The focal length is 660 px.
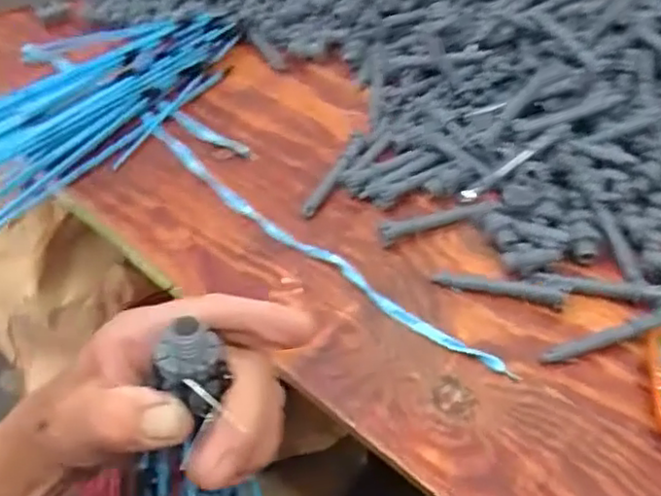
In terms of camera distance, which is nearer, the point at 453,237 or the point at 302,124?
the point at 453,237

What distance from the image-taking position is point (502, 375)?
43.1 cm

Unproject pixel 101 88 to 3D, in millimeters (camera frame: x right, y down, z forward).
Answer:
(-216, -150, 628)

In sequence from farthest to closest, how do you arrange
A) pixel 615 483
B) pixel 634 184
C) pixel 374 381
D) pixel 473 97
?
pixel 473 97 > pixel 634 184 > pixel 374 381 > pixel 615 483

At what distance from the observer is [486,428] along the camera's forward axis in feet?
1.349

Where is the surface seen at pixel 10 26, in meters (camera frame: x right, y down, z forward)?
(-0.421, -0.290, 0.876)

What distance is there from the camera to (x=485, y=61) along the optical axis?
60.2 centimetres

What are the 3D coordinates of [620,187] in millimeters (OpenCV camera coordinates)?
(219, -45, 500)

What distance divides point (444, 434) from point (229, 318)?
0.703 ft

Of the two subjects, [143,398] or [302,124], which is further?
[302,124]

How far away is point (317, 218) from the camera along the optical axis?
54.4 centimetres

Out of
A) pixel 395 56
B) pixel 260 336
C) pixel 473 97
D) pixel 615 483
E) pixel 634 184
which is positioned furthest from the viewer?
pixel 395 56

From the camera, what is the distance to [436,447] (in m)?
0.405

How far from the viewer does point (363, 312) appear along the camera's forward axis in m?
0.479

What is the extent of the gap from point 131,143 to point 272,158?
14.3 centimetres

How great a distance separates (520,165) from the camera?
51.8cm

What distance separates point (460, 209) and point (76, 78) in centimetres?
37.4

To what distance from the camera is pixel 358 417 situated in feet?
1.396

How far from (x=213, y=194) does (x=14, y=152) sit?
193 millimetres

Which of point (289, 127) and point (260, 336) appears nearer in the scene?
point (260, 336)

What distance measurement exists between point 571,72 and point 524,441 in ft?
1.058

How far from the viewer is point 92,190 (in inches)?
22.99

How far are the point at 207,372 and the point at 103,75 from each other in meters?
0.473
